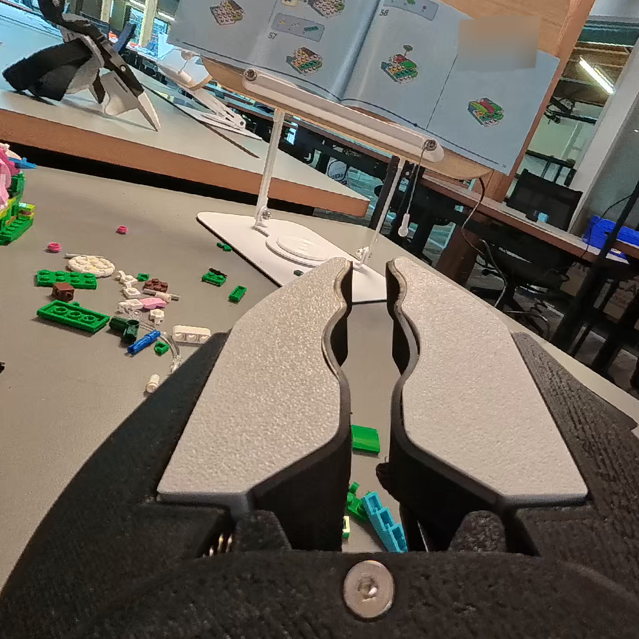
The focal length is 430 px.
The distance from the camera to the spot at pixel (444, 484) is 7 cm.
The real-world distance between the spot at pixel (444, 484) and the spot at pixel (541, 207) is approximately 325 cm.
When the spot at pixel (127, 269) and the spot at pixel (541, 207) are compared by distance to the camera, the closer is the spot at pixel (127, 269).
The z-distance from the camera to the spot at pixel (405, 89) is 40 cm.
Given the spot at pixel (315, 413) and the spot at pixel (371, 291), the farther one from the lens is the spot at pixel (371, 291).
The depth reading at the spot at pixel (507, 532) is 6 cm.
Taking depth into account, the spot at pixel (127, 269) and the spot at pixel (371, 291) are 24 cm apart.
